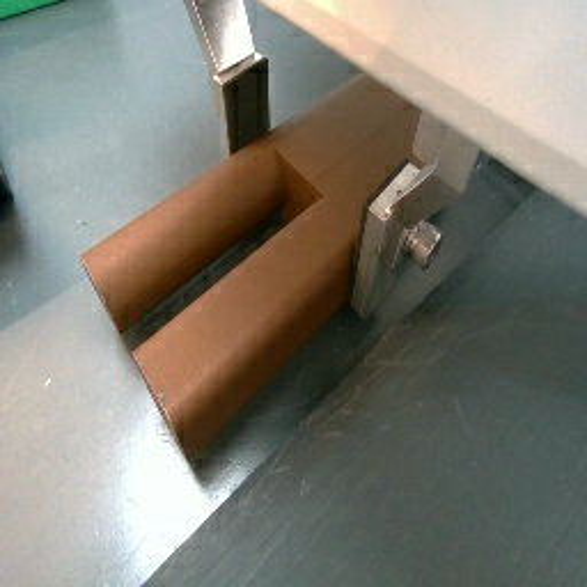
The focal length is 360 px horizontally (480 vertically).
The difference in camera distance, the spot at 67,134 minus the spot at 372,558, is 11.6 centimetres.
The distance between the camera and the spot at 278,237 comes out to 12.3 centimetres.
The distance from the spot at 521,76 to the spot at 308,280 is 6.8 centimetres.
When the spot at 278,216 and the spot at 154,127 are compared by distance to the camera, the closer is the spot at 278,216.
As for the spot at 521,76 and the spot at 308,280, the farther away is the spot at 308,280.
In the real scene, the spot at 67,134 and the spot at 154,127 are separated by 4.4 centimetres, point to point.
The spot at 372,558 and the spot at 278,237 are 7.8 centimetres apart.
